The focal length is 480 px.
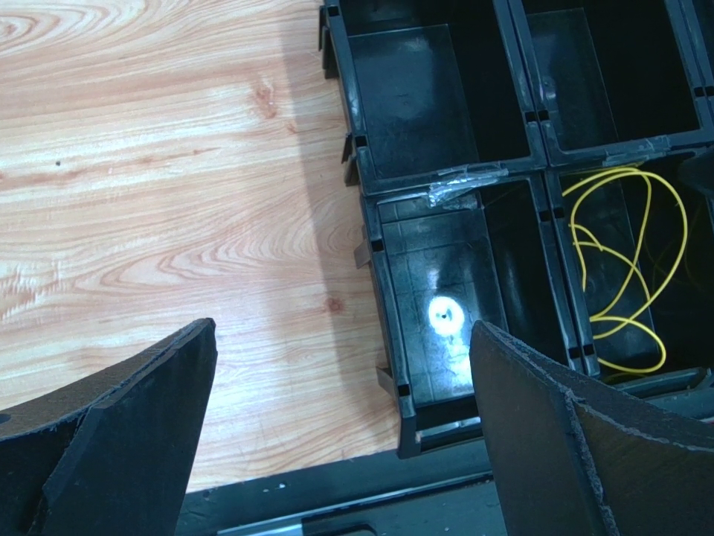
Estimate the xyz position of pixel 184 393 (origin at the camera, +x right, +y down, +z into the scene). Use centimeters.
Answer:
(-4.3, 3.1, 11.7)

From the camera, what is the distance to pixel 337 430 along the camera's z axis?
0.362m

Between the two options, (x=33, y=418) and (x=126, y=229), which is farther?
(x=126, y=229)

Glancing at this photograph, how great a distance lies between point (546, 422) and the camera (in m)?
0.093

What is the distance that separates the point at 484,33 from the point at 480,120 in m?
0.061

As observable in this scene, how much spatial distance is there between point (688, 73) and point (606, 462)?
354 mm

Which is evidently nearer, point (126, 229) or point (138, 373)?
point (138, 373)

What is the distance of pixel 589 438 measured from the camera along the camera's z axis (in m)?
0.077

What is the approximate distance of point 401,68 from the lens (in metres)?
0.392

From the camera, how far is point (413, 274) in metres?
0.377

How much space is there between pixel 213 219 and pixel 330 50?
14.9cm

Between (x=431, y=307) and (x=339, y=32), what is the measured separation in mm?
205

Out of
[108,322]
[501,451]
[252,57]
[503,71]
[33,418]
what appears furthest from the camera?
[252,57]

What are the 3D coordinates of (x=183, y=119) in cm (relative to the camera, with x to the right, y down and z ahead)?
(-13.5, -11.5, 37.1)

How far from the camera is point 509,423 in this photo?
11.4cm

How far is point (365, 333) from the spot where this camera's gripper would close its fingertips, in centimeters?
22.4

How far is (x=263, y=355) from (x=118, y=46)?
26.5 cm

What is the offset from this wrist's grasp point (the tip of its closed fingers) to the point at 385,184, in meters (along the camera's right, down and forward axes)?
(0.022, -0.071, 0.148)

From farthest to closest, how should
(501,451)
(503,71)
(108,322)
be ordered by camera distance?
(108,322), (503,71), (501,451)

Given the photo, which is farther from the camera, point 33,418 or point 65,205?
point 65,205

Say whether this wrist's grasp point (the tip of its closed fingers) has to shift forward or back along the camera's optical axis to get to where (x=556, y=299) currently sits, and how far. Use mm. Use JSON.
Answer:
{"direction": "forward", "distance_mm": 160}

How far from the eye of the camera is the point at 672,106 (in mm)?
342

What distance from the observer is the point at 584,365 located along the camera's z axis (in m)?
0.306

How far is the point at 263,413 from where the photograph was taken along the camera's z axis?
0.357 meters

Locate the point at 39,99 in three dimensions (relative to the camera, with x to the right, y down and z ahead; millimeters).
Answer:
(-243, -129, 360)

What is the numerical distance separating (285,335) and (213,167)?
0.141 m

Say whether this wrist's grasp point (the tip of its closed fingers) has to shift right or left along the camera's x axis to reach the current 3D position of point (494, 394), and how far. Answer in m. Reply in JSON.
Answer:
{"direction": "right", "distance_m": 0.040}
